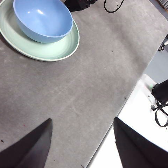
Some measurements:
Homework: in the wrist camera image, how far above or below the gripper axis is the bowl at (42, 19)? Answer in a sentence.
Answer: Jog 8.4 cm up.
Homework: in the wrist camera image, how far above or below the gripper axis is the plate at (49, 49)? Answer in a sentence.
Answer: Jog 1.4 cm up.
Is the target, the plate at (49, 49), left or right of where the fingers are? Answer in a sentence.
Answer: It's left for the plate at (49, 49).
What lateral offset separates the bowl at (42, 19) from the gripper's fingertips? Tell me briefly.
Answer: Approximately 10.8 cm left.
